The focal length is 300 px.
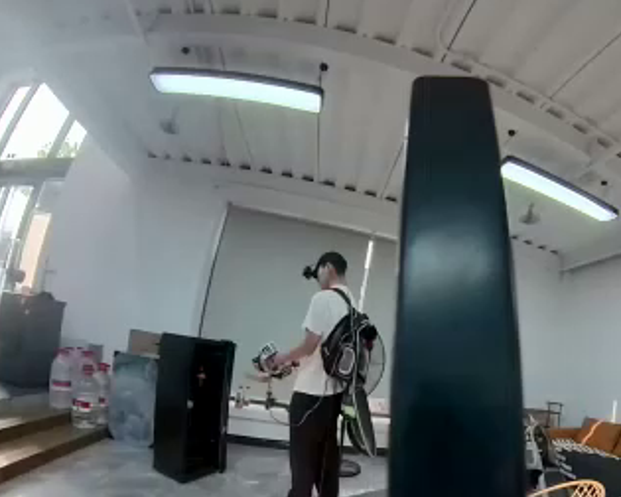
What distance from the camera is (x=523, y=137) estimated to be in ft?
6.398

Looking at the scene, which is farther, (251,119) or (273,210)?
(273,210)

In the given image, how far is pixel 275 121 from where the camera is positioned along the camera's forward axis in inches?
114.23

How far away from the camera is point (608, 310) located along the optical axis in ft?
7.510

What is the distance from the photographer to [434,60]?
174.7cm

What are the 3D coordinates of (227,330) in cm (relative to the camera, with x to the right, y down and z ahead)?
(-98.1, 88.8, 354.0)

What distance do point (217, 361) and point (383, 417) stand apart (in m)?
1.981

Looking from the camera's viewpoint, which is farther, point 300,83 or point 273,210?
point 273,210

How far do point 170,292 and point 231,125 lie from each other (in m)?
1.867

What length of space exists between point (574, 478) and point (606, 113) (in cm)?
319.4

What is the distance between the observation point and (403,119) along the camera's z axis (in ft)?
7.788

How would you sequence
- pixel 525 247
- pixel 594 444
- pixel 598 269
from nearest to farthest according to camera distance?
pixel 594 444 < pixel 598 269 < pixel 525 247

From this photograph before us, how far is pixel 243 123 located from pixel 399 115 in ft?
4.838

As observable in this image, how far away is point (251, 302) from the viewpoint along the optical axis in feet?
11.876

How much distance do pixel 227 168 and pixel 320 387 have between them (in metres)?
3.024

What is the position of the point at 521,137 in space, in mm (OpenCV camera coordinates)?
(1520, -986, 1968)

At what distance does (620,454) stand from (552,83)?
3.294m

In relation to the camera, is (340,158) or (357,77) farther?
(340,158)

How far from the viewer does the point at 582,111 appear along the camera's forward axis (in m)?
1.494

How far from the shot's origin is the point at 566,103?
1.525m

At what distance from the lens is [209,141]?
3.468m

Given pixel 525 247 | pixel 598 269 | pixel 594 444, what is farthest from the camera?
pixel 525 247

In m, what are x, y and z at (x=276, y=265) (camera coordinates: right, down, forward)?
(-0.396, 0.191, 3.743)
